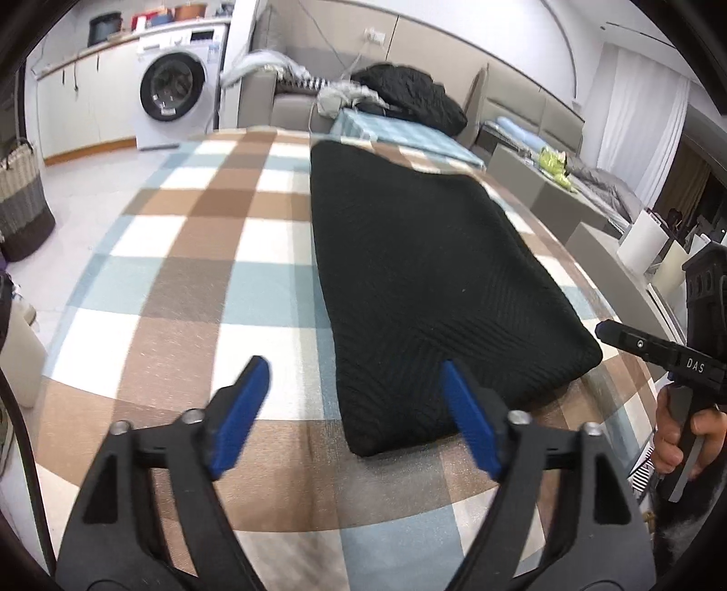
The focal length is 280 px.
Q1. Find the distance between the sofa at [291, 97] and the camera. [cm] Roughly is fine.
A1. 145 cm

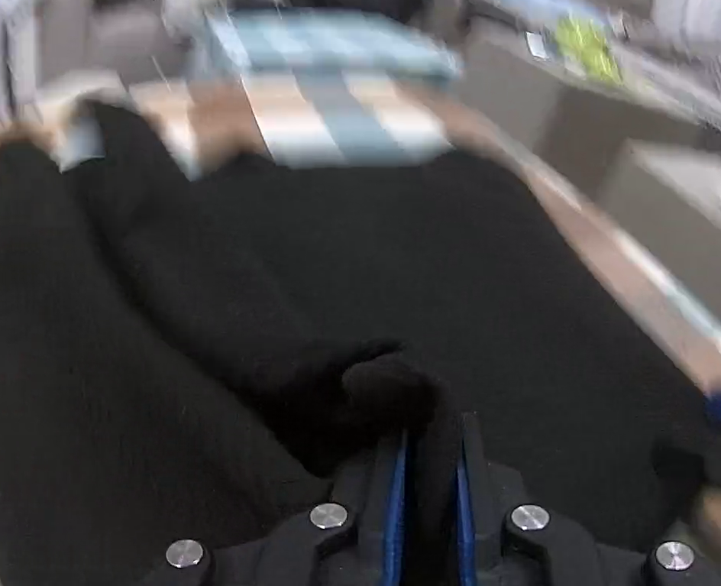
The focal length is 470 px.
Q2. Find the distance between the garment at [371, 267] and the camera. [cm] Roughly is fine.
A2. 29 cm

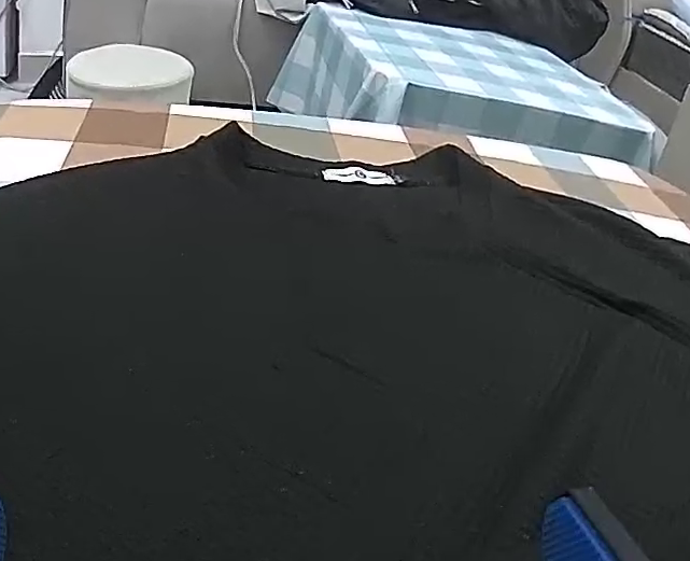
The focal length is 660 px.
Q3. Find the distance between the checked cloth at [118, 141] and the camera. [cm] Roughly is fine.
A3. 47 cm

